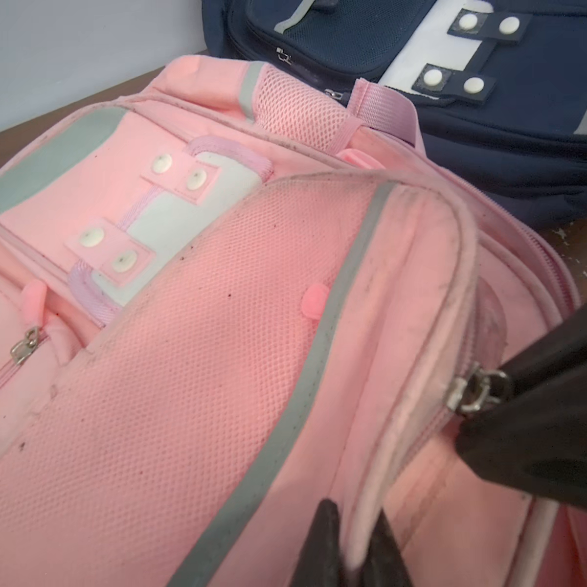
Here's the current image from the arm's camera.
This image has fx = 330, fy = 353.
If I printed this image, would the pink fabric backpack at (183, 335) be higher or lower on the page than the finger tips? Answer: higher
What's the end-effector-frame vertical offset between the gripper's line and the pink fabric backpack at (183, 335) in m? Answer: 0.015 up
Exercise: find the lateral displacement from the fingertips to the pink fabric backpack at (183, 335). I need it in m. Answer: 0.065 to the left
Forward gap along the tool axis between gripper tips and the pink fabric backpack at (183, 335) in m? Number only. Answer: 0.052
